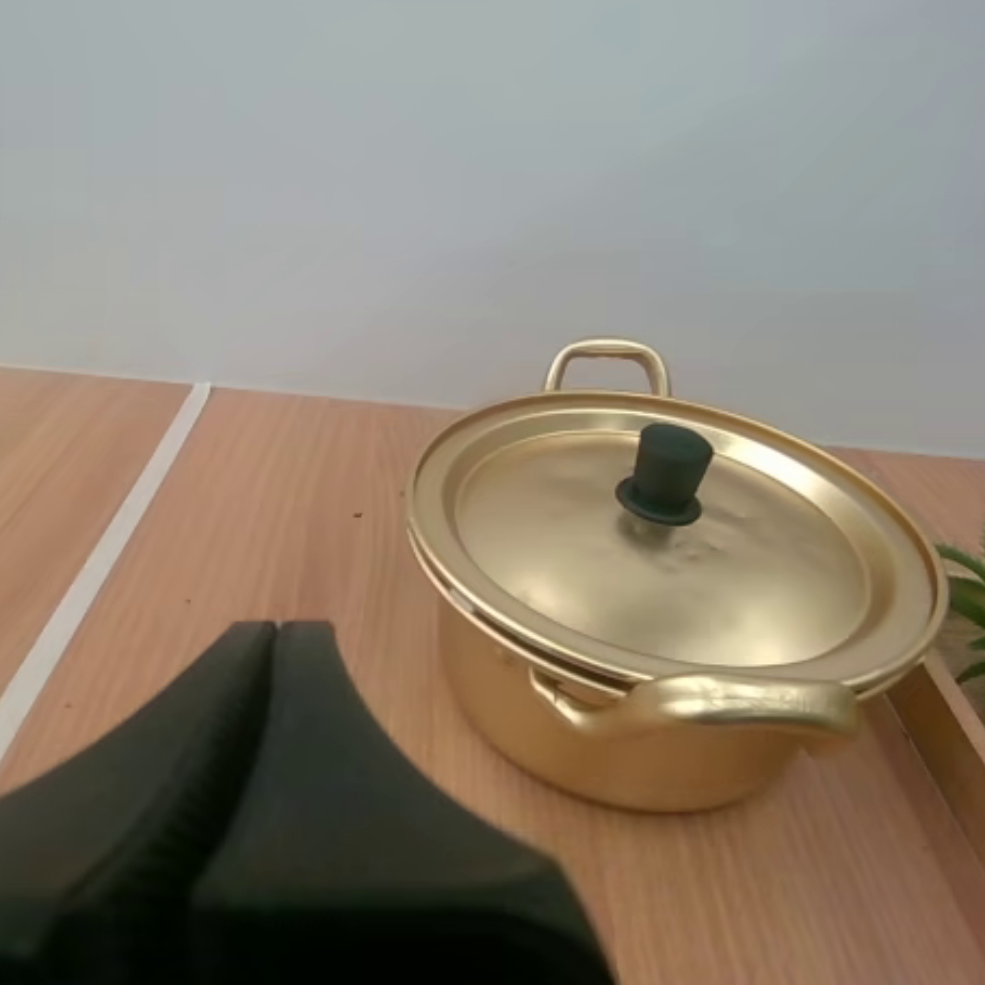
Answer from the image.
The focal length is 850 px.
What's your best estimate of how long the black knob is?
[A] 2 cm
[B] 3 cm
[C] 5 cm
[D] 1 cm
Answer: B
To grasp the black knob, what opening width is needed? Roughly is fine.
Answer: 2 cm
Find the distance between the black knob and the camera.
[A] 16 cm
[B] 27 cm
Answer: B
